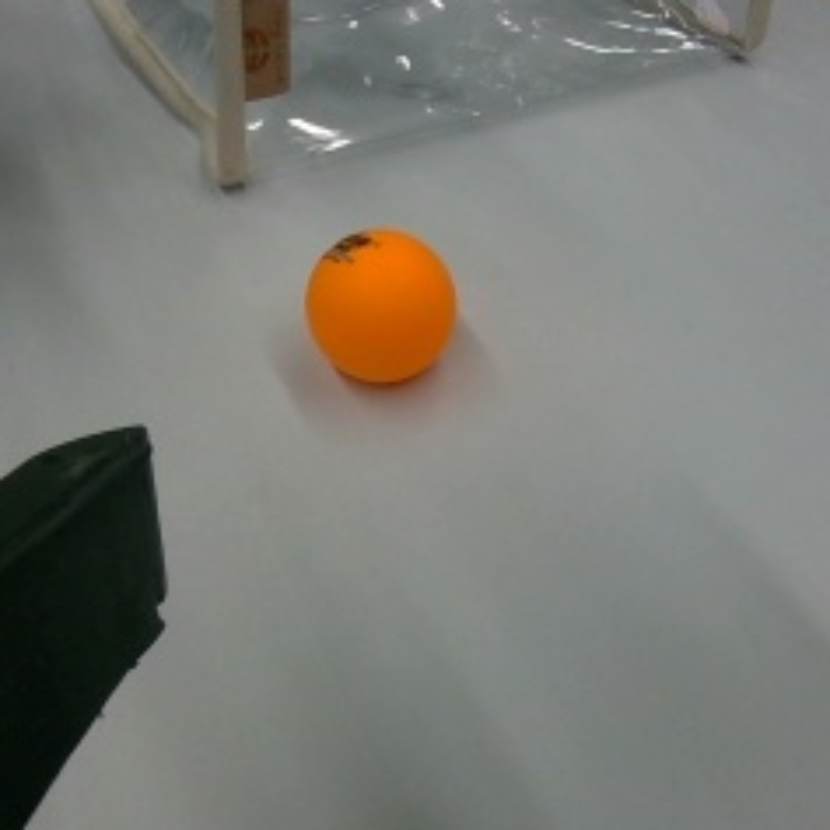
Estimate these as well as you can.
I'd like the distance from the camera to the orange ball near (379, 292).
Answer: 7.3 inches
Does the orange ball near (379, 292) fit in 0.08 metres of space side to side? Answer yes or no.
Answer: Yes
